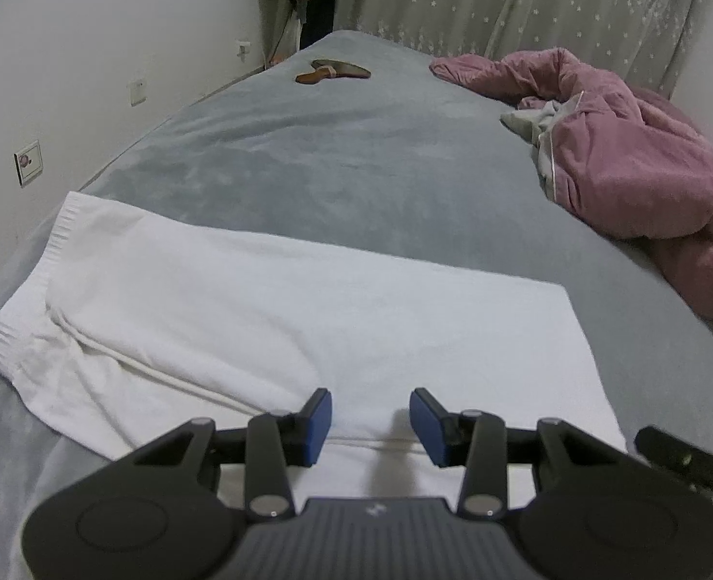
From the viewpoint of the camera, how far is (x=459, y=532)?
0.050 meters

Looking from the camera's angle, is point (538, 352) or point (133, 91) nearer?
point (538, 352)

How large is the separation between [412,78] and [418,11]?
1.462 m

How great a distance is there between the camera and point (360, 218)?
274 mm

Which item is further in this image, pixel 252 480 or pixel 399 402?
pixel 399 402

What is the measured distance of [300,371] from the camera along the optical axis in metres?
0.172

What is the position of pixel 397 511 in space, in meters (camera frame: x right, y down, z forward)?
(0.007, 0.040, 0.057)

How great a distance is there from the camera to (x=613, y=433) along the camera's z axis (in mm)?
177

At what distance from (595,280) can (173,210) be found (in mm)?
375

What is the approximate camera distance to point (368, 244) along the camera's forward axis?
0.252 metres

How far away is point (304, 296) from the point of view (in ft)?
0.668

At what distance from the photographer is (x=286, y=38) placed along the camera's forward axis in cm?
177.2

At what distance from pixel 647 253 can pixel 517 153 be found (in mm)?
256

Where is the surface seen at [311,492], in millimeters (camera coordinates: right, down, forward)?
(-20, 83, 132)

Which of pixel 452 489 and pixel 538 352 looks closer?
pixel 452 489

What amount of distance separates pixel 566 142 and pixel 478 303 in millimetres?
381

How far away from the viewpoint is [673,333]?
10.94 inches

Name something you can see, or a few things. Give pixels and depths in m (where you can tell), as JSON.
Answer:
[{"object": "grey bed", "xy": [367, 173], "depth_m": 0.332}, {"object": "grey-white garment", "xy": [536, 120], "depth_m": 0.585}, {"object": "starred curtain", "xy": [561, 23]}, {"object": "white wall", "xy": [77, 77]}]
